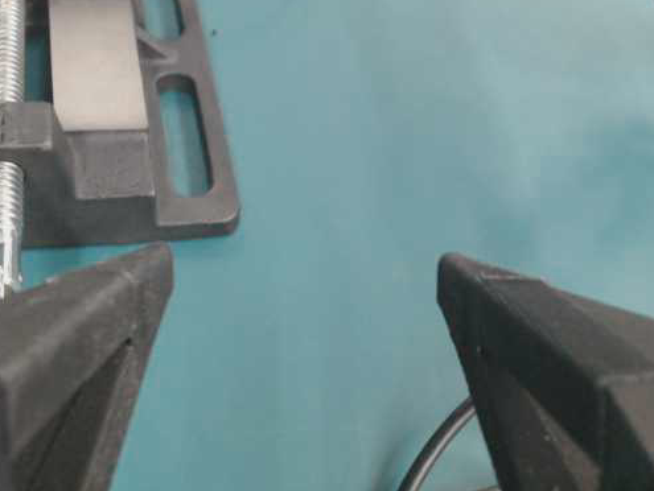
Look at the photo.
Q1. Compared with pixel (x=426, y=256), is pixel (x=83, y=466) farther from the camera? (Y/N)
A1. N

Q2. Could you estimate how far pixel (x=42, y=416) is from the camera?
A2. Relative to the camera, pixel (x=42, y=416) sits at a depth of 9.9 cm.

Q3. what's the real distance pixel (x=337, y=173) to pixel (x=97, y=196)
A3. The distance of pixel (x=337, y=173) from pixel (x=97, y=196) is about 11.0 cm.

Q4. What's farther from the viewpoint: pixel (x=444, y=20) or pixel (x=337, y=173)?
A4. Of the pair pixel (x=444, y=20) and pixel (x=337, y=173), the one farther out is pixel (x=444, y=20).

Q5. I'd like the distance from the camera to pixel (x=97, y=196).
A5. The estimated depth of pixel (x=97, y=196) from the camera is 29.0 cm.

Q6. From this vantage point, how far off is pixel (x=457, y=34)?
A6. The camera is separated from pixel (x=457, y=34) by 43.5 cm.

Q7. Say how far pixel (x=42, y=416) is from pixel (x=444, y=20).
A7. Taking depth into account, pixel (x=42, y=416) and pixel (x=444, y=20) are 38.0 cm apart.

